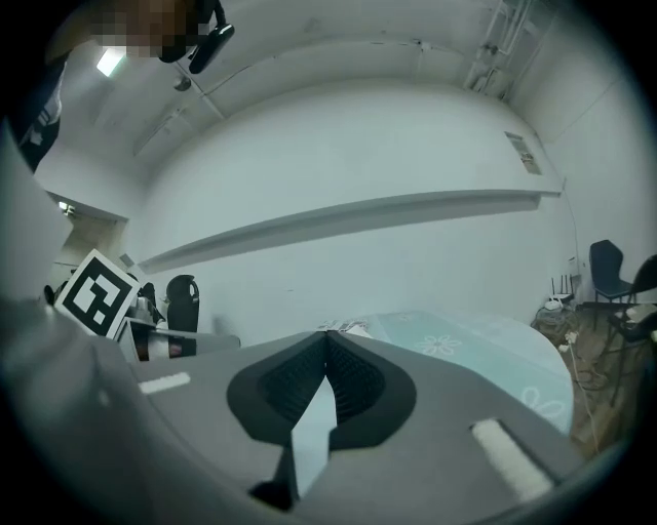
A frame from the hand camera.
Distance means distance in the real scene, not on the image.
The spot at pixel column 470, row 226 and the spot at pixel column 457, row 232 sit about 6 inches from each other.
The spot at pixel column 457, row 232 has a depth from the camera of 37 inches.
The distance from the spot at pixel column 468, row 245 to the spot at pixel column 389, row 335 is 37 inches.
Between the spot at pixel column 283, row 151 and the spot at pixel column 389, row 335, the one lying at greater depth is the spot at pixel column 283, row 151.
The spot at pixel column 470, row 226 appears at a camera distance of 37 inches.
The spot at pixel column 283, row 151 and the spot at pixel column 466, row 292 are 68 inches apart.
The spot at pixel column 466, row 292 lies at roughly 35 inches from the camera.
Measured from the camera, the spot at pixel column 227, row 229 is 41 inches away.
